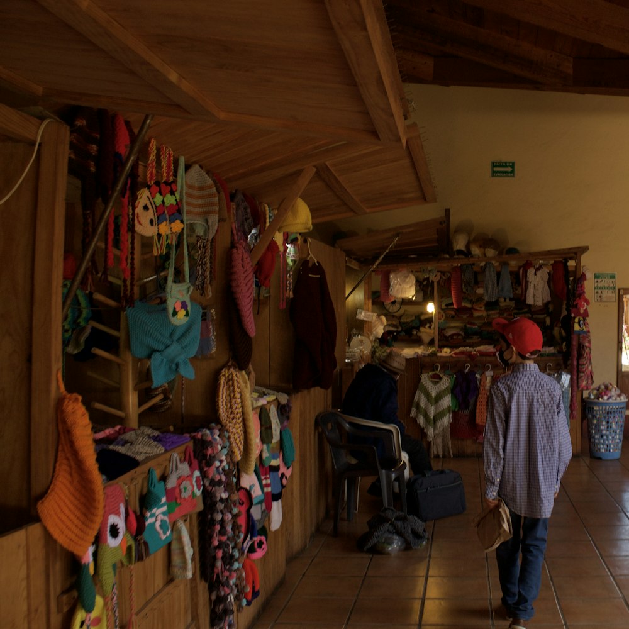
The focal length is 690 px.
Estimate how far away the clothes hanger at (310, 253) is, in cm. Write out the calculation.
Opposite edges: (307, 237), (315, 263)
Real span ≈ 19.9 cm
Span in pixels = sqrt((315 - 307)^2 + (263 - 237)^2) = 27 px
Distance = focal length * real span / span in pixels = 690 * 19.9 / 27 = 508.6 cm
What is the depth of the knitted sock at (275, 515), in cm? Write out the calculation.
Opposite edges: (275, 500), (275, 531)
Real span ≈ 17.0 cm
Span in pixels = 531 - 500 = 31 px
Distance = focal length * real span / span in pixels = 690 * 17.0 / 31 = 378.4 cm
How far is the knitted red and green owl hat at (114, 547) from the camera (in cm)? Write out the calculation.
Opposite edges: (113, 484), (110, 595)
Real span ≈ 35.8 cm
Span in pixels = sqrt((113 - 110)^2 + (595 - 484)^2) = 111 px
Distance = focal length * real span / span in pixels = 690 * 35.8 / 111 = 222.5 cm
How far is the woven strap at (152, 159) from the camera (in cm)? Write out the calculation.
Opposite edges: (151, 138), (151, 185)
Real span ≈ 19.3 cm
Span in pixels = 185 - 138 = 47 px
Distance = focal length * real span / span in pixels = 690 * 19.3 / 47 = 283.3 cm
